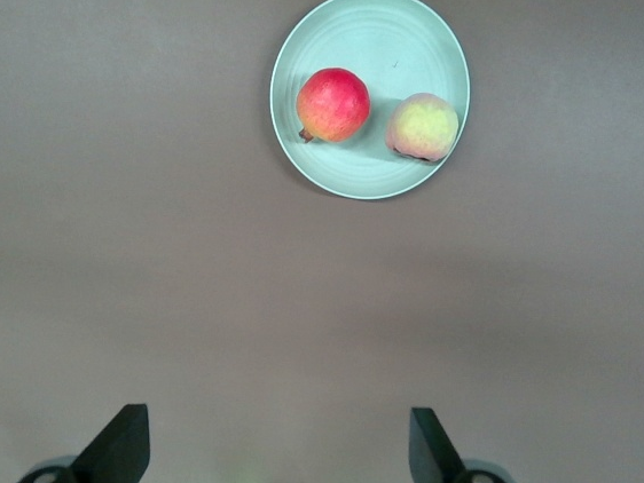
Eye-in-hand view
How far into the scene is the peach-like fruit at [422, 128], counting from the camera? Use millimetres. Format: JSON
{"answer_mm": 463}

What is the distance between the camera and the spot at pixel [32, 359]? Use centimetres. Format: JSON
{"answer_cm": 61.1}

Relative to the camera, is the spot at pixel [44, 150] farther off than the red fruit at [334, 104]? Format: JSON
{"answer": true}

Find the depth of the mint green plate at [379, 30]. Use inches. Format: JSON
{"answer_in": 19.9}

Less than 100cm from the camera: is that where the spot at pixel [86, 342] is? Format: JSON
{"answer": true}

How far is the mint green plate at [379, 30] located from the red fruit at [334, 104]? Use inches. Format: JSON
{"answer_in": 4.7}

